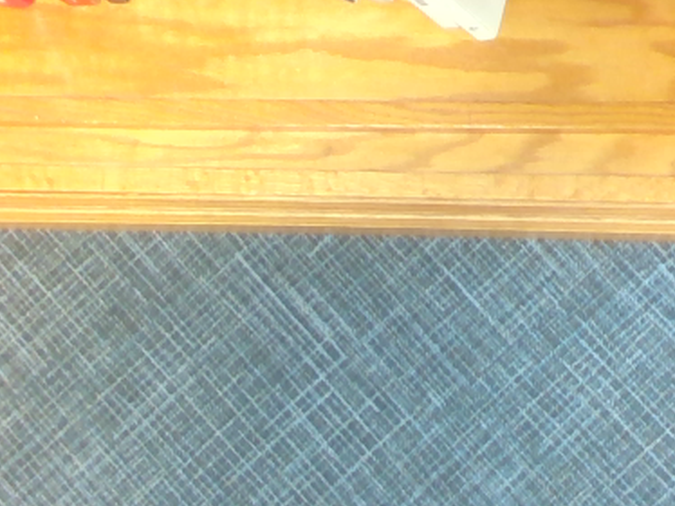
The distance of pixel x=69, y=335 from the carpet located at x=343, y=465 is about 30 centimeters.
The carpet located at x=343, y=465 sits 108 centimeters from the camera.
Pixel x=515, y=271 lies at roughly 108 centimeters from the camera.
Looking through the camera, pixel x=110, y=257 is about 110 centimeters away.
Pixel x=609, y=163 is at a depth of 87 centimeters.
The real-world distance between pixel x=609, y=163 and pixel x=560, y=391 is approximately 29 centimeters.
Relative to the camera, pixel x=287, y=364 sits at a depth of 109 centimeters.
